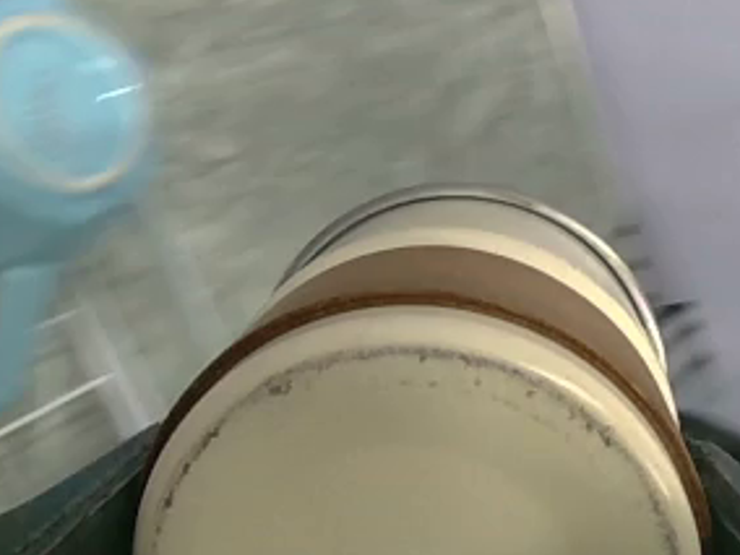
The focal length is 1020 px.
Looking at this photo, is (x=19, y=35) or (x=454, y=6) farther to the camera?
(x=454, y=6)

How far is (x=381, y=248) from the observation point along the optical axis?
13.5 cm

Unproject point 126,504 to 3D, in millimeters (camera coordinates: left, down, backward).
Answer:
(28, 26, -120)

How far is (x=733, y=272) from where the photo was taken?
80.3 centimetres

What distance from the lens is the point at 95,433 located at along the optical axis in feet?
1.422

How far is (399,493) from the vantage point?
0.109m

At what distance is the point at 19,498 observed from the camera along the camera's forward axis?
0.406m

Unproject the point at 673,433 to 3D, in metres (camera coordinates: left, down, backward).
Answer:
(-0.034, 0.018, -0.112)

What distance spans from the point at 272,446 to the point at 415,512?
17 millimetres

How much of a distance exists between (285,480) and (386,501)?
0.44 inches

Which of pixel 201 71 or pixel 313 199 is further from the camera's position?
pixel 313 199

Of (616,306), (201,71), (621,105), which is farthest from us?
(621,105)

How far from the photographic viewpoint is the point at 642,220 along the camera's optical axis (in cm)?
83.7

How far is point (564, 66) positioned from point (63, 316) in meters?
0.461

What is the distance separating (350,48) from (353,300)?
0.496 meters

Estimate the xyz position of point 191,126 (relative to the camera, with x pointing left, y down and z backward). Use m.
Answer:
(0.083, -0.071, -0.500)

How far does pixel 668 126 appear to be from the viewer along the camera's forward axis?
0.803 metres

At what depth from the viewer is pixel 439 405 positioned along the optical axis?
106 millimetres

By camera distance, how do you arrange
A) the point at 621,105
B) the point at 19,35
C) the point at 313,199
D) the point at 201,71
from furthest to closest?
the point at 621,105, the point at 313,199, the point at 201,71, the point at 19,35

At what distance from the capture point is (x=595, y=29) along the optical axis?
81.8cm

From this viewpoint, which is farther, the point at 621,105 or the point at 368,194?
the point at 621,105

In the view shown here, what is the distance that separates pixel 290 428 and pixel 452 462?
0.057ft

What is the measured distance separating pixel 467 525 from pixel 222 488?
2.7 centimetres
